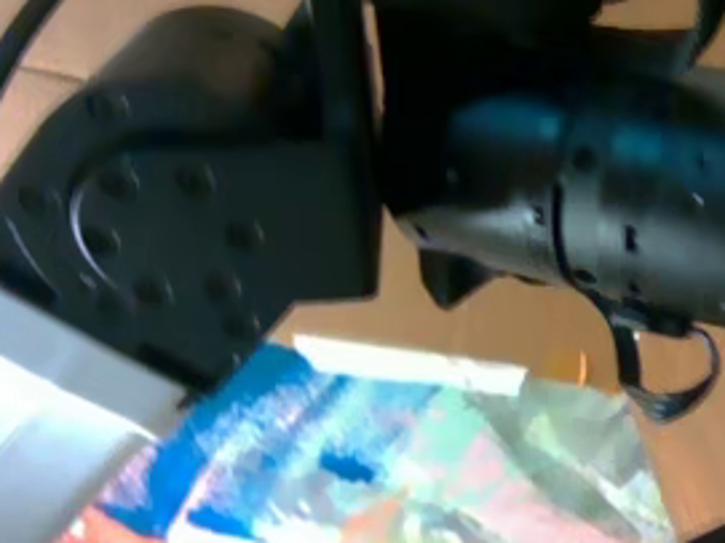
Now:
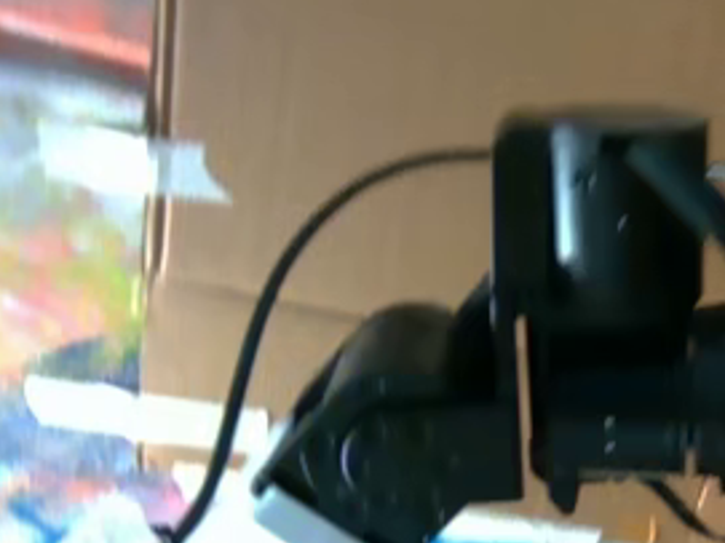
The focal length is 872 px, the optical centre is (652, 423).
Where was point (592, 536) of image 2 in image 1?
[517, 373]
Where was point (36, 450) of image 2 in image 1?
out of view
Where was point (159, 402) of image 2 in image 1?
out of view
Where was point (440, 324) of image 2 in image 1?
[252, 35]
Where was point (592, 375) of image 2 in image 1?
[478, 107]
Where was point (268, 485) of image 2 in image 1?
out of view
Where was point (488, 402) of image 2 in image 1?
[308, 142]
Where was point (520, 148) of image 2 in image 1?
moved
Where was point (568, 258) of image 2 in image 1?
out of view
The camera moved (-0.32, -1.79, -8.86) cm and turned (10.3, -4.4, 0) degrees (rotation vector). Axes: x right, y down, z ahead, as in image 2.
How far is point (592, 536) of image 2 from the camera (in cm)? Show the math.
In image 1: (517, 373)
Lens distortion: small
With the camera's turn undone = (517, 373) rotated by (-10.3, 4.4, 0) degrees = (584, 530)
Disparity in x = 584 − 592 = -8 px, too small to triangulate
Estimated depth ≈ 103.3 cm
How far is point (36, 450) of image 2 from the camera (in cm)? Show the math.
In image 1: out of view, so can't triangulate
Estimated depth ≈ 91.8 cm
